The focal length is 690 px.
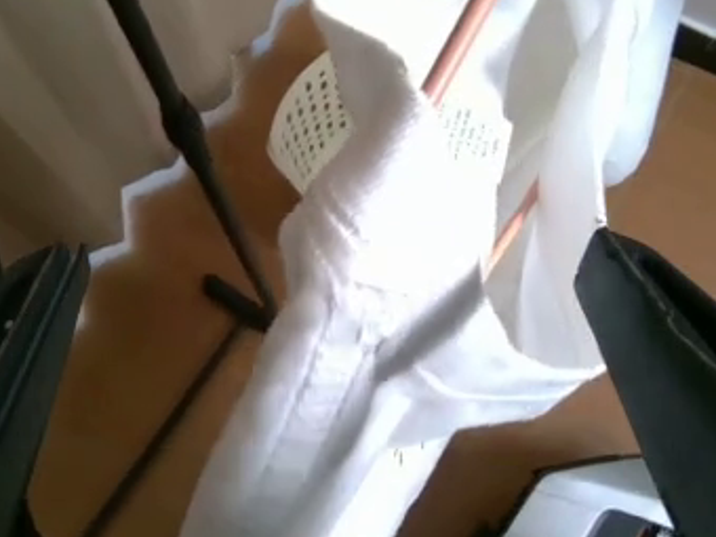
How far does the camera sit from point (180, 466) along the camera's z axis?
117.1cm

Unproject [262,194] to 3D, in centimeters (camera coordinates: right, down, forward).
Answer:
(-19.2, -14.7, 135.5)

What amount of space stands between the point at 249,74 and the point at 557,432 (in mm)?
923

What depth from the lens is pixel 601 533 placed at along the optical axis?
0.996 metres

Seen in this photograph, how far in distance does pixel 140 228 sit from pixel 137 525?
21.93 inches

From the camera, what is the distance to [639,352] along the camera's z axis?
0.137m

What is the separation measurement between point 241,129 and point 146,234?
292 millimetres

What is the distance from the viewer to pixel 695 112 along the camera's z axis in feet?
4.548

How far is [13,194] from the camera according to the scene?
3.226 ft

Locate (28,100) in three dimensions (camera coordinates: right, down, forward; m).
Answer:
(-0.450, -0.232, 0.904)

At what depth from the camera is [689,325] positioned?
127 millimetres

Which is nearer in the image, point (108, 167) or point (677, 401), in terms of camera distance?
point (677, 401)

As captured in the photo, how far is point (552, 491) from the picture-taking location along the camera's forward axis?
1012 millimetres

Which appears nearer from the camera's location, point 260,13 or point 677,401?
point 677,401

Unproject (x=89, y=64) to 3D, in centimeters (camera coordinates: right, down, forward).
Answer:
(-39.0, -29.8, 97.2)

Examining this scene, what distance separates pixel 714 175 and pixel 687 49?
0.249 metres

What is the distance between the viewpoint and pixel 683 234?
1312mm

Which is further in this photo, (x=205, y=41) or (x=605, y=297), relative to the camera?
(x=205, y=41)

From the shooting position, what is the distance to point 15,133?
36.16 inches

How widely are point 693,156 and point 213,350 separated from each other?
37.69 inches

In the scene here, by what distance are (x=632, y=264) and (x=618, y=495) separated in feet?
3.060
